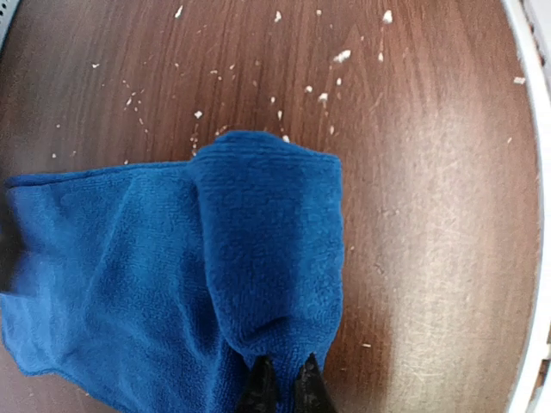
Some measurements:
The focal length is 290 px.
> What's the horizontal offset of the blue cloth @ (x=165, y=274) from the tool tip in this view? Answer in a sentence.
The left/right displacement of the blue cloth @ (x=165, y=274) relative to the tool tip is 53 millimetres to the left.
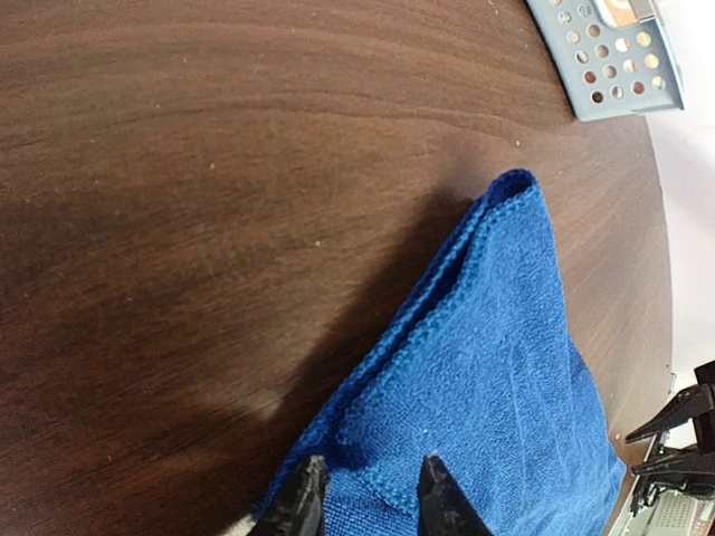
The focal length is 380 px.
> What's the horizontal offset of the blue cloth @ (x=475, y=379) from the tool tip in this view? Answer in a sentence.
The left/right displacement of the blue cloth @ (x=475, y=379) relative to the tool tip is 38 millimetres to the right.
